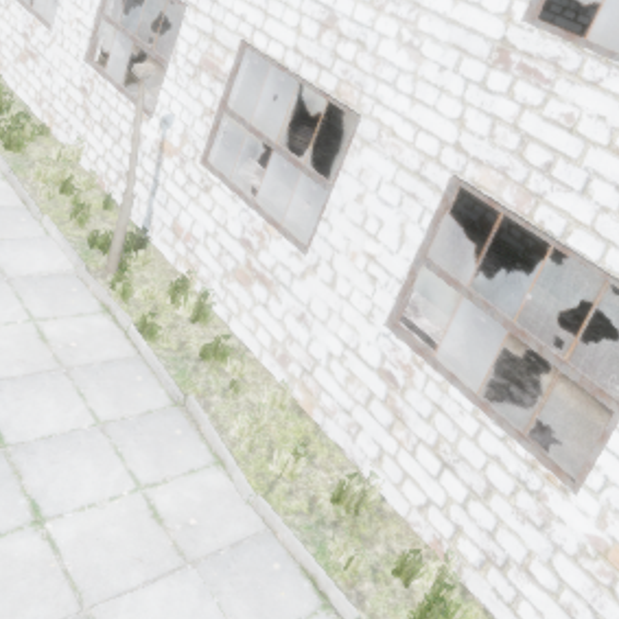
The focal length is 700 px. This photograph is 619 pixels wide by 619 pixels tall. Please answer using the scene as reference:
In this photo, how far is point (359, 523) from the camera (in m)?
8.58

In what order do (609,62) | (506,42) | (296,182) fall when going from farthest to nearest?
1. (296,182)
2. (506,42)
3. (609,62)

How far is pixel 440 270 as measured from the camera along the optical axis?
8093mm

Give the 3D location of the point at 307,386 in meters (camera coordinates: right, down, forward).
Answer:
(0.03, 0.94, 9.89)

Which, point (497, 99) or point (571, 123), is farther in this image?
point (497, 99)

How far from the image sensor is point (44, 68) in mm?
15023

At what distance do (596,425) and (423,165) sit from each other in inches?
234

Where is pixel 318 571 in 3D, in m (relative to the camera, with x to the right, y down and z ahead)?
(0.15, 2.52, 7.65)

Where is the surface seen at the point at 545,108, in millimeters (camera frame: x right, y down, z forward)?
(2473, -2096, 6819)

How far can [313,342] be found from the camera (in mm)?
9718

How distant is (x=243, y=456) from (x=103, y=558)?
2065mm

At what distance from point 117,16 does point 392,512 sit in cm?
1599

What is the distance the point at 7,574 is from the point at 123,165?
7.85 m

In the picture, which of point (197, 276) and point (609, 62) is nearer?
point (609, 62)

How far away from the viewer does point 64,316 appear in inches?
392

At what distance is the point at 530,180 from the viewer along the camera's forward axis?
278 inches

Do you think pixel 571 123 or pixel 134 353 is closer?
pixel 571 123

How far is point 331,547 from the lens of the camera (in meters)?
8.11

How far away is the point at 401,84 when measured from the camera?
8.16 m

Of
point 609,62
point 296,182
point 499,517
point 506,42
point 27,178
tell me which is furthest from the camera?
point 296,182

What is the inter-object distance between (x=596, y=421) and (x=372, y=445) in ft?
15.1

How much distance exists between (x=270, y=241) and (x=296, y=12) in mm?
3291

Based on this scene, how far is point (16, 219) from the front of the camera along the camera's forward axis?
11.6m
